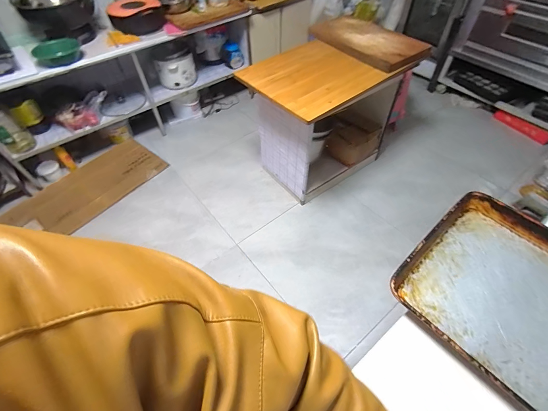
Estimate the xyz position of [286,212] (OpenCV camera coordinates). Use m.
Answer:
(0.080, 0.047, 1.816)

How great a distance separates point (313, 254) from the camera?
165.0 cm

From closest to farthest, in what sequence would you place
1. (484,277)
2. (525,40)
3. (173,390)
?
(173,390) < (484,277) < (525,40)

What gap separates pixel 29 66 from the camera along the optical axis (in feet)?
5.045

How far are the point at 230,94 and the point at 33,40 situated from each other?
1.437m

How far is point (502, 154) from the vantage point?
216.8 cm

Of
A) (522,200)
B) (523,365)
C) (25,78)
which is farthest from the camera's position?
(522,200)

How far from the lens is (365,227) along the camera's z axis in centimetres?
174.2

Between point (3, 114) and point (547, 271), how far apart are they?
257.3 centimetres

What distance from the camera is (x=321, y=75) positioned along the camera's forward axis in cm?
144.3

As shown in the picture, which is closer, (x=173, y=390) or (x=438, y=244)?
(x=173, y=390)

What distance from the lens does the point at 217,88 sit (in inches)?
105.31

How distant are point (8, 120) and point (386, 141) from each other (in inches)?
100.78

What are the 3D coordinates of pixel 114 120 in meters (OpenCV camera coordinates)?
(-1.165, -0.625, 2.064)

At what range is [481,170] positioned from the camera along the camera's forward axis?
2057 millimetres

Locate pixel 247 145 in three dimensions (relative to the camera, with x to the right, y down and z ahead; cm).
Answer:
(-20.4, -46.9, 221.9)

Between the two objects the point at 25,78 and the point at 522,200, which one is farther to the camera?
the point at 522,200

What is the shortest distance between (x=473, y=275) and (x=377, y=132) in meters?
1.382

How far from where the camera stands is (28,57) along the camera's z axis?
1529 millimetres

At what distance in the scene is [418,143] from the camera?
225.5cm

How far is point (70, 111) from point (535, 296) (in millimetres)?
2523

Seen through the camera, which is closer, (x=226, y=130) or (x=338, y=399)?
(x=338, y=399)

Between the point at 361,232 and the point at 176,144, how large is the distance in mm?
1614
